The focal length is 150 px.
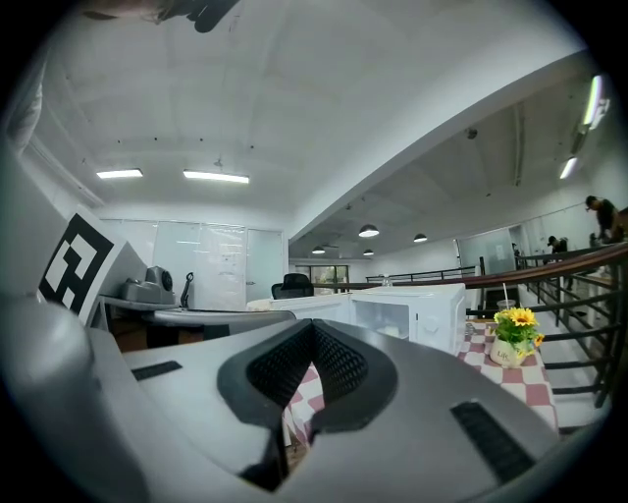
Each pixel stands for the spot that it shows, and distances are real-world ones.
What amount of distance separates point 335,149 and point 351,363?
250.7 cm

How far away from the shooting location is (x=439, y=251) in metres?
4.284

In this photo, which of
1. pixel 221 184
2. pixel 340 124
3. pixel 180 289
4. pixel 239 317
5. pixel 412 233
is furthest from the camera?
pixel 412 233

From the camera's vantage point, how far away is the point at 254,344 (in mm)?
67

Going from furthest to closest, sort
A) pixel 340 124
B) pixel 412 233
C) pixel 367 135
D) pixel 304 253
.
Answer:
pixel 304 253
pixel 412 233
pixel 340 124
pixel 367 135

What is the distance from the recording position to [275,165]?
2983 millimetres

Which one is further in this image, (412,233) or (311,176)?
(412,233)

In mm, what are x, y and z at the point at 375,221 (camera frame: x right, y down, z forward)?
(2031, -987, 4774)

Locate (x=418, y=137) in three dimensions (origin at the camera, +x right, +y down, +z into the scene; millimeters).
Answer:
(864, -953, 908)

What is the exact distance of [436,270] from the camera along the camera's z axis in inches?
170.93

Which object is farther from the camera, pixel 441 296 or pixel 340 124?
pixel 340 124

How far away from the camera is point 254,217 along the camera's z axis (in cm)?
355.4

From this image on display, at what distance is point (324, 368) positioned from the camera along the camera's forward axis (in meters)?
0.087

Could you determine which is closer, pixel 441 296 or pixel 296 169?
pixel 441 296

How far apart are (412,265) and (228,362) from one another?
248.87 inches

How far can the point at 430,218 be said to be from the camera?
13.732 feet

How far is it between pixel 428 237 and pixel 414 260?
1.064 meters

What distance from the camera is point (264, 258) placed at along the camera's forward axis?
351.5cm

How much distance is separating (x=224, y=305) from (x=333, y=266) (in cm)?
429.3

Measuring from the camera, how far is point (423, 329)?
0.334 m

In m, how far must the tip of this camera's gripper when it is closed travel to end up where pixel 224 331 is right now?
0.058

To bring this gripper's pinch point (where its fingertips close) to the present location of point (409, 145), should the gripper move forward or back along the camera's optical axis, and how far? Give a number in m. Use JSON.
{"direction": "forward", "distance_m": 0.892}

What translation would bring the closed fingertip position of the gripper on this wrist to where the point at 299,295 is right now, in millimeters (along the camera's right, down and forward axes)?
(-165, 433, 1457)

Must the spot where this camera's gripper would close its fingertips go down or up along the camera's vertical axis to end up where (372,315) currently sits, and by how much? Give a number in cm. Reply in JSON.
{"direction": "down", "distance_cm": 29.8}

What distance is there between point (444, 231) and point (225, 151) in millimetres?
6597

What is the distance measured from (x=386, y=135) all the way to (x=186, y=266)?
4178 millimetres

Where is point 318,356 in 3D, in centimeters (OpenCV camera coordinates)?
(0.2, 7.7, 9.4)
